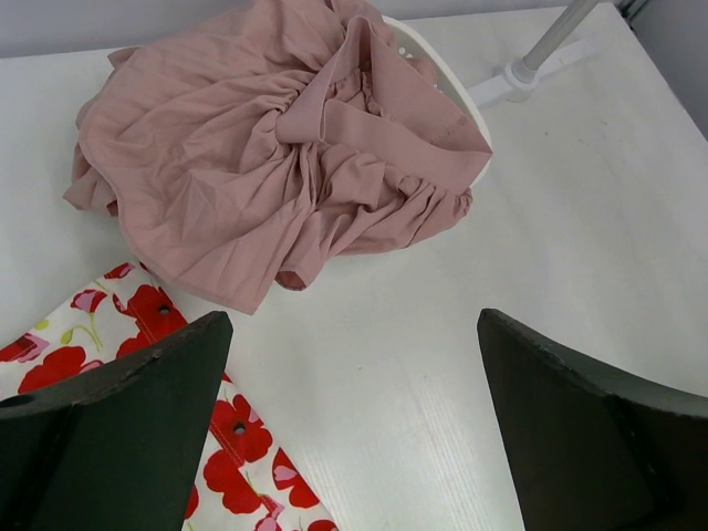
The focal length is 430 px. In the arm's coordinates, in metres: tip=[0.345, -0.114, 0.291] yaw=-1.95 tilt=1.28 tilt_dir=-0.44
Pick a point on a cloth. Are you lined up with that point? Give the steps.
Cloth: pixel (249, 487)
Spot straight below the gripper: (293, 401)
Error right in the picture ≈ -0.033 m
Error up in the picture ≈ -0.070 m
Picture right, in the arm's axes = (cos(yaw), sin(yaw)) = (cos(-1.95), sin(-1.95)) = (-0.370, -0.929)
Picture up, in the arm's axes = (-sin(yaw), cos(yaw)) = (0.929, -0.370)
Move = error right × picture right + error up × picture up = -0.033 × (-0.370, -0.929) + (-0.070) × (0.929, -0.370) = (-0.053, 0.057) m
New position = tip + move = (0.345, -0.114) + (-0.053, 0.057) = (0.292, -0.057) m
Length of the move = √((-0.053)² + 0.057²) = 0.078 m
Lined up (within 0.02 m)? 0.078 ≥ 0.02, so no
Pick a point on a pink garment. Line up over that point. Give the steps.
Pink garment: pixel (263, 143)
Spot straight below the gripper: (293, 401)
Error right in the picture ≈ -0.044 m
Error up in the picture ≈ 0.194 m
Picture right, in the arm's axes = (cos(yaw), sin(yaw)) = (cos(-1.95), sin(-1.95)) = (-0.370, -0.929)
Picture up, in the arm's axes = (-sin(yaw), cos(yaw)) = (0.929, -0.370)
Move = error right × picture right + error up × picture up = -0.044 × (-0.370, -0.929) + 0.194 × (0.929, -0.370) = (0.197, -0.031) m
New position = tip + move = (0.345, -0.114) + (0.197, -0.031) = (0.542, -0.145) m
Length of the move = √(0.197² + (-0.031)²) = 0.199 m
Lined up before moving (within 0.02 m)? 0.199 ≥ 0.02, so no
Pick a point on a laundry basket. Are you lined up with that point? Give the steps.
Laundry basket: pixel (412, 43)
Spot straight below the gripper: (293, 401)
Error right in the picture ≈ 0.105 m
Error up in the picture ≈ 0.381 m
Picture right, in the arm's axes = (cos(yaw), sin(yaw)) = (cos(-1.95), sin(-1.95)) = (-0.370, -0.929)
Picture up, in the arm's axes = (-sin(yaw), cos(yaw)) = (0.929, -0.370)
Move = error right × picture right + error up × picture up = 0.105 × (-0.370, -0.929) + 0.381 × (0.929, -0.370) = (0.315, -0.239) m
New position = tip + move = (0.345, -0.114) + (0.315, -0.239) = (0.660, -0.353) m
Length of the move = √(0.315² + (-0.239)²) = 0.395 m
Lined up (within 0.02 m)? 0.395 ≥ 0.02, so no
